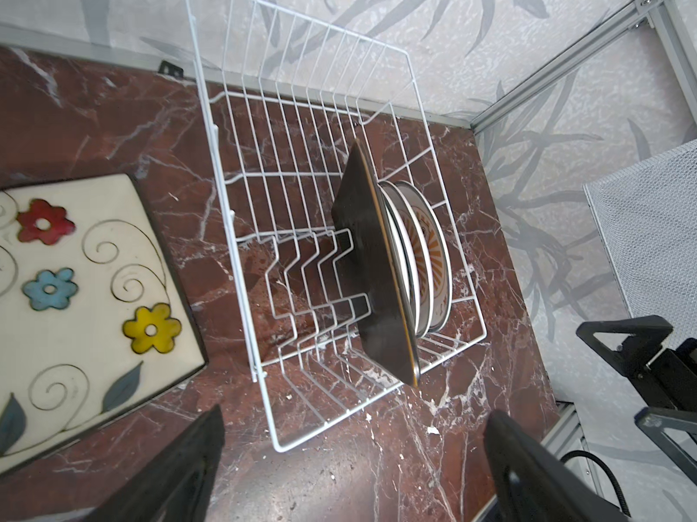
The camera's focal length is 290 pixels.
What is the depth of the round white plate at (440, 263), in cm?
31.9
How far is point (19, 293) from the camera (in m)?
0.26
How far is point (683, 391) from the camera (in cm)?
26.8
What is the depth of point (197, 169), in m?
0.38
